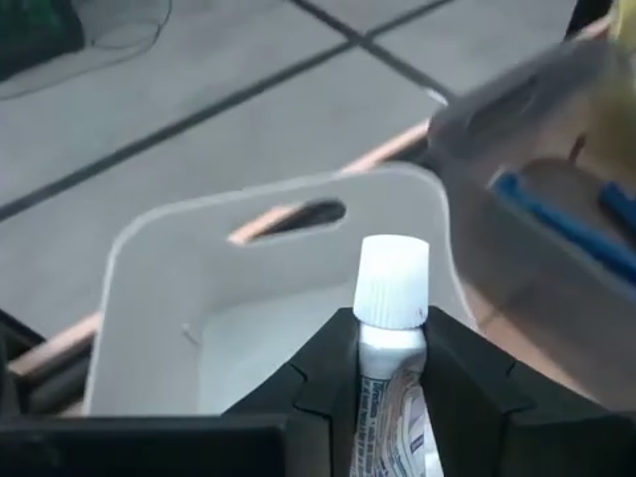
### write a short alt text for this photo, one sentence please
a black gripper holds a capped tube in front of plastic bins.

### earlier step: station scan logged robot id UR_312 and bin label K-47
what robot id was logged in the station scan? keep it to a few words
UR_312

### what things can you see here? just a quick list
gripper, white capped tube, two plastic bins, blue items, tiled floor

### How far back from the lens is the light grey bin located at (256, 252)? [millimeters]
218

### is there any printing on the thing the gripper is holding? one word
yes

